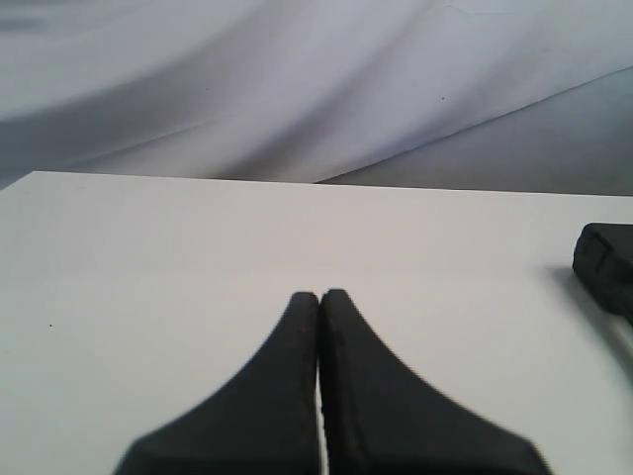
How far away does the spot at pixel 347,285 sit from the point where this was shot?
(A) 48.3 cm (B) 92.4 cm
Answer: A
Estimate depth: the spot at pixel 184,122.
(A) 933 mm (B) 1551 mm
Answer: A
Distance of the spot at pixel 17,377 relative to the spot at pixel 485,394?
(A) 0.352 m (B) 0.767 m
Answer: A
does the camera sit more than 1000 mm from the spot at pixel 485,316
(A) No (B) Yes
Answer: A
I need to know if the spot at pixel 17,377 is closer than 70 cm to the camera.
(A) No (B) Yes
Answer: B
